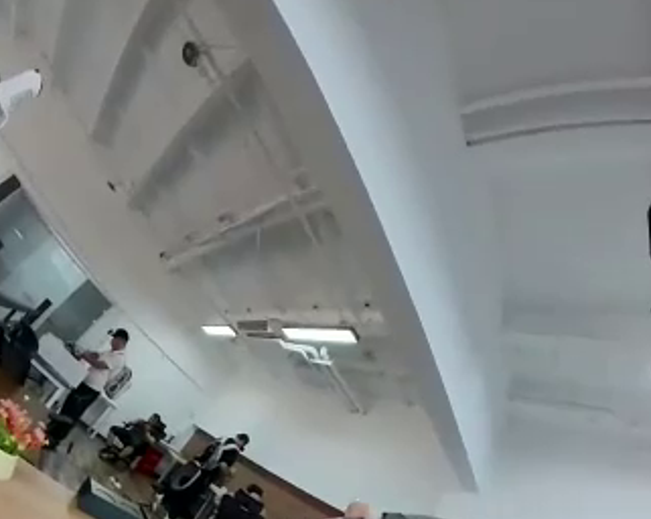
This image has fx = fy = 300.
Q1. What's farther from the viewpoint: point <479, 477> or point <159, 155>? Reply in plain English.
A1. point <159, 155>

Q2. Looking at this photo, what's the depth of point <205, 207>? Measure in feet. Reply in plain English.
A2. Point <205, 207> sits about 14.8 feet away.

Q3. Between point <564, 236> and point <193, 343>, which is further from where the shot was taken? Reply in plain English.
A3. Farther: point <193, 343>

